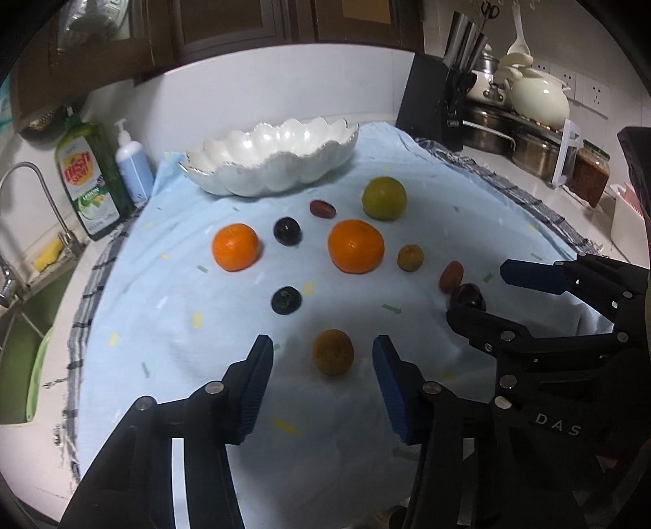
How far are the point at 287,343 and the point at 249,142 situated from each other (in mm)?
435

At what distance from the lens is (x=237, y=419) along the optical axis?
0.064 meters

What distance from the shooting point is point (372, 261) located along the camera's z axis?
0.634 feet

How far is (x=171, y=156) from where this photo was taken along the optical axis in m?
0.393

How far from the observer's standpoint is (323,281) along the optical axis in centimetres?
20.2

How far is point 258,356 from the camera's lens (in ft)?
0.312

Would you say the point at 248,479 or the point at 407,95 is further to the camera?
the point at 407,95

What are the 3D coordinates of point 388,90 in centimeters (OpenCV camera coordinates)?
(17.0, -48.0, 49.5)

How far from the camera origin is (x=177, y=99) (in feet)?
1.104

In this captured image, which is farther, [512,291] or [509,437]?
[512,291]

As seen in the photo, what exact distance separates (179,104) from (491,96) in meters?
0.709

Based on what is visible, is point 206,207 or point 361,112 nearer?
point 206,207

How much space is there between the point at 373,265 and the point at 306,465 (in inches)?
5.94

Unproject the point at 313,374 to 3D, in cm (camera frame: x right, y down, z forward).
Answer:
(-0.6, 5.9, 14.4)

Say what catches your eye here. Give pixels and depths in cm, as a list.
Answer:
- small brown round fruit (333, 351): 13.6 cm

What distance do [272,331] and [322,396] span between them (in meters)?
0.061

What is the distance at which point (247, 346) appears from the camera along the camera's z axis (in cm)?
16.3

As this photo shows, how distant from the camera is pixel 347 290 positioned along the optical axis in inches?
7.61
